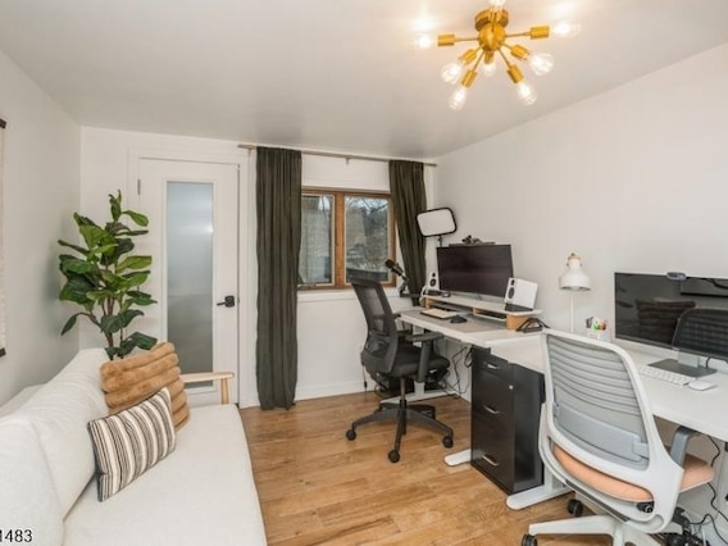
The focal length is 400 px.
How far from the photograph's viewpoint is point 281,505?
2.19 meters

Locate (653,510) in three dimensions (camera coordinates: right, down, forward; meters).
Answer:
(1.01, 0.83, 1.36)

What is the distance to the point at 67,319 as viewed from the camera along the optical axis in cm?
285

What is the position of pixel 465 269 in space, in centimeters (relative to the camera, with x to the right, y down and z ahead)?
(89, -3, 341)

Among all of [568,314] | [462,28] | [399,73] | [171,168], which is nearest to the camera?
[462,28]

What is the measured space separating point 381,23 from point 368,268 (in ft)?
8.53

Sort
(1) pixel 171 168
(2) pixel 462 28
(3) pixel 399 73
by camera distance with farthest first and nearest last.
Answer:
(1) pixel 171 168 > (3) pixel 399 73 > (2) pixel 462 28

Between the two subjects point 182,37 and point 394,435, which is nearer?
point 182,37

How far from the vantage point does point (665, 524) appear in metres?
1.33

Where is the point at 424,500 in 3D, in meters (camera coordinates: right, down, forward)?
(0.34, 1.27, 2.20)

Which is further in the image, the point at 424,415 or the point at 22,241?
the point at 424,415

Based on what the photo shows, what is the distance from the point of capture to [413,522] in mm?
2027

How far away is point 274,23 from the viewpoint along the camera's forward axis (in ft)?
5.55

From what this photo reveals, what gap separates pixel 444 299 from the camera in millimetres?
3537

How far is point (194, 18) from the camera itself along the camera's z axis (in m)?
1.66

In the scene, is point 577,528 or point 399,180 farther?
point 399,180

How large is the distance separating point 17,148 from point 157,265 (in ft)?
4.44

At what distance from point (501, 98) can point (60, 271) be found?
3044 mm

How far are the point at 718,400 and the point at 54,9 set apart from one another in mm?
3029

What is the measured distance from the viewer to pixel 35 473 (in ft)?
3.96

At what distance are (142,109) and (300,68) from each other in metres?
1.33

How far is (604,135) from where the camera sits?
2.37 metres

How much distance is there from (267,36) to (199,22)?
28 cm
